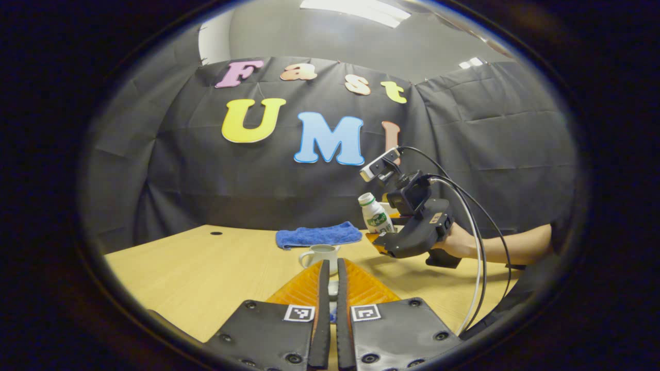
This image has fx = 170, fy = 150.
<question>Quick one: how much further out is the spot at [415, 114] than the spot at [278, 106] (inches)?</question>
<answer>Around 8.8 inches, I think.</answer>
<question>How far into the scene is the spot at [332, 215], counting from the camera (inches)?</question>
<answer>32.4 inches, roughly.</answer>
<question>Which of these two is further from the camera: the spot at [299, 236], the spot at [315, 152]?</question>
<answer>That would be the spot at [315, 152].</answer>
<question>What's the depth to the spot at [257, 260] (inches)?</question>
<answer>It's roughly 15.7 inches from the lens.</answer>
